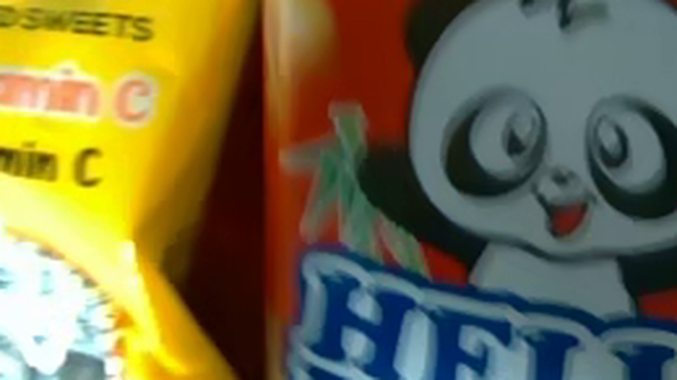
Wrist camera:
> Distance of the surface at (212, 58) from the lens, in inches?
4.4 in
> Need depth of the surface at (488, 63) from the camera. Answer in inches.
2.7 in
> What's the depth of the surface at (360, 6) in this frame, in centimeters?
7.1 cm
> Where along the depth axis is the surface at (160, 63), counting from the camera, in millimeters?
111 mm
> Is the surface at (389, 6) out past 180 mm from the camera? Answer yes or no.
no
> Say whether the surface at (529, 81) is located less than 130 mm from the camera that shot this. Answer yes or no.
yes
